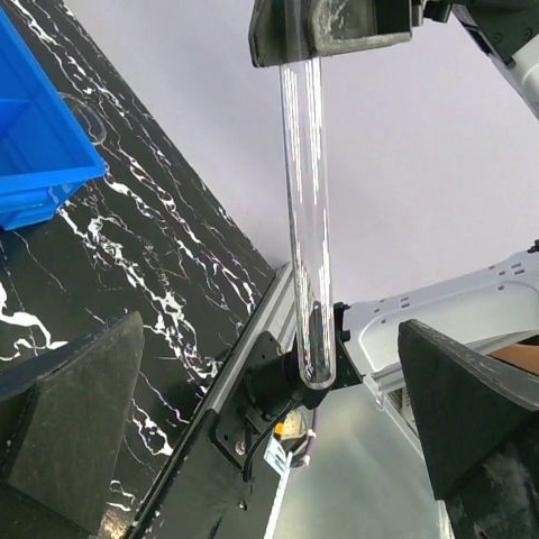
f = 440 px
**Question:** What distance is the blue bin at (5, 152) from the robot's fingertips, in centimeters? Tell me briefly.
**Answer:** I'd put it at 37.8 centimeters.

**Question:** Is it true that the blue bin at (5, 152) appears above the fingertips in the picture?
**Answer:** Yes.

